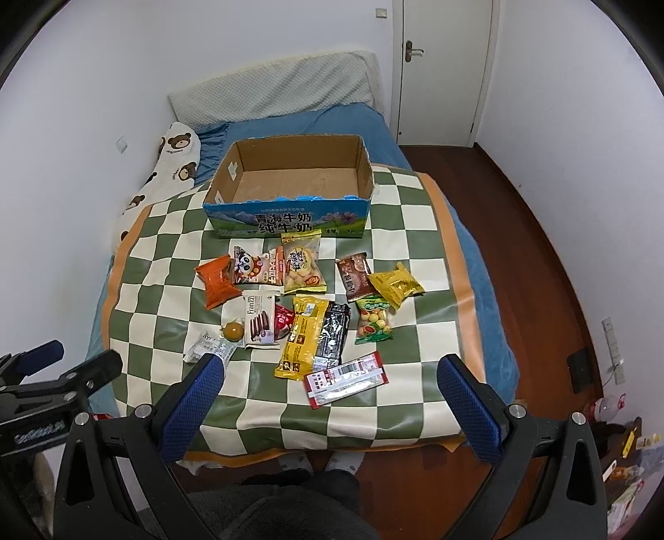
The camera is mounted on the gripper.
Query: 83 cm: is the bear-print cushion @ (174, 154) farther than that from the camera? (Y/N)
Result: Y.
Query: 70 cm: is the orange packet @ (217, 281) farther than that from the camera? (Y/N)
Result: N.
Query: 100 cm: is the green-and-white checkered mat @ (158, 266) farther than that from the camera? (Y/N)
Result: N.
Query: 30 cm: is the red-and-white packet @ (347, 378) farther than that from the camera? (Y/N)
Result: Y.
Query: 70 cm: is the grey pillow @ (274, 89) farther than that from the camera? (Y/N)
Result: Y.
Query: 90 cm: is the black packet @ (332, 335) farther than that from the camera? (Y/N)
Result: N.
